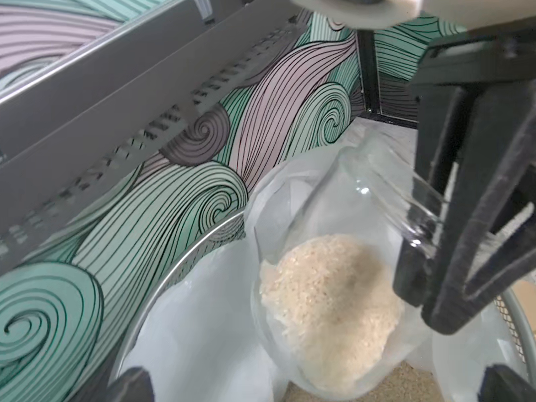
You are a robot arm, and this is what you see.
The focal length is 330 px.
[request] How far past the fingertips, in the pointing direction, is the moldy rice at [329, 307] (inches)?
[reply] approx. 2.6 inches
[request] Give the lateral move that would center the gripper on the moldy rice at [329, 307]. Use inches.
[reply] 0.3 inches right
